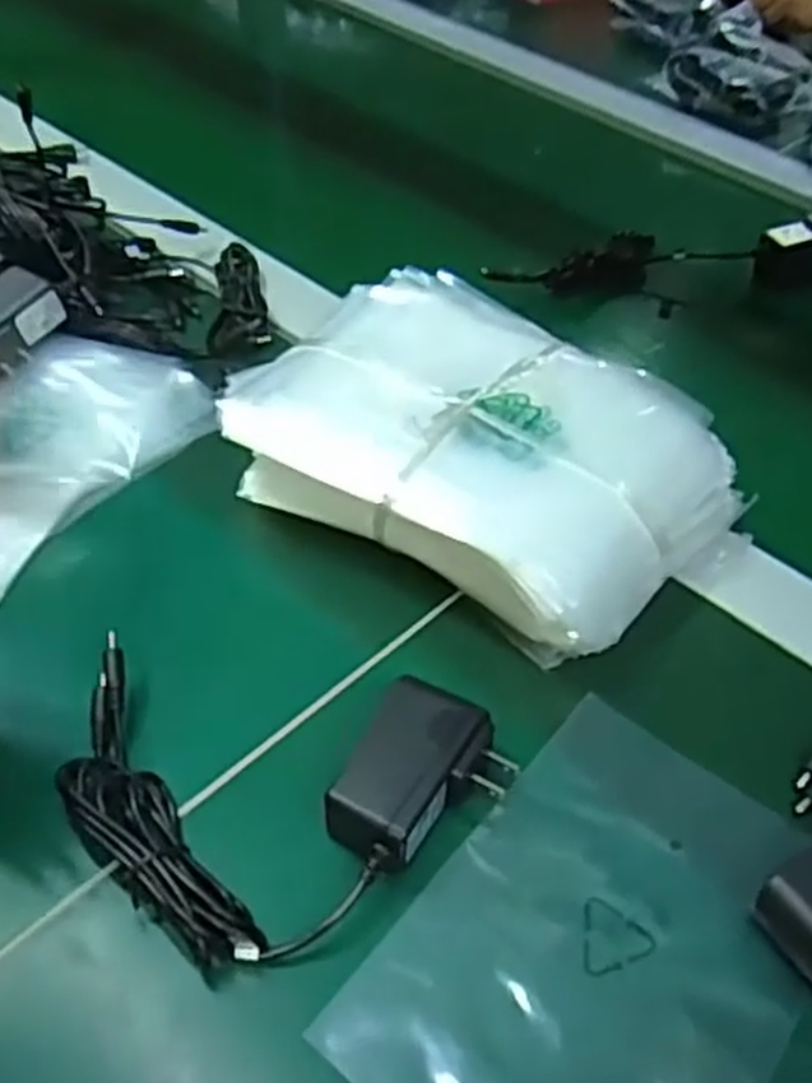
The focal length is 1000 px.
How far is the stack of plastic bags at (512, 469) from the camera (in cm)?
50.8
